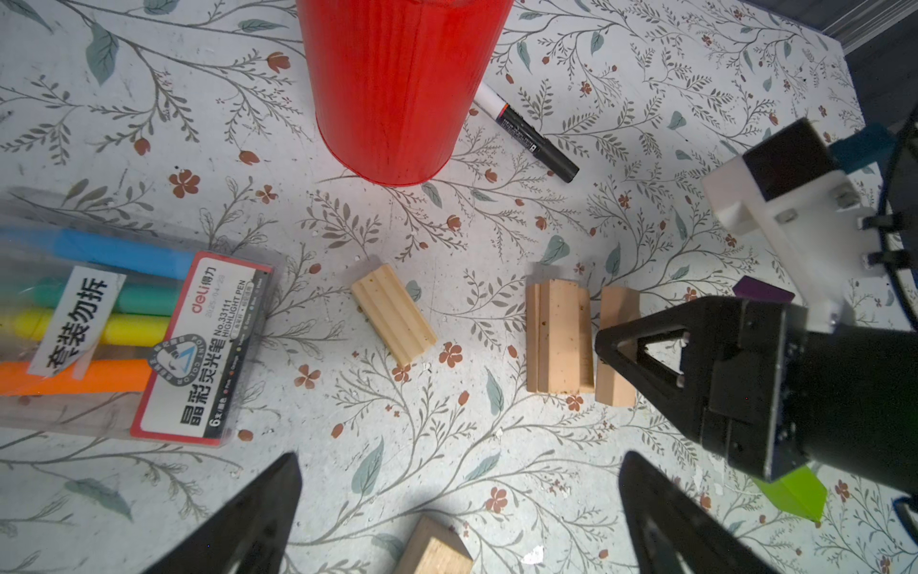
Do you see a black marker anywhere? Yep
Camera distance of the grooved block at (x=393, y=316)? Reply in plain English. The camera is 0.209 m from the grooved block at (x=393, y=316).
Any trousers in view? Nope
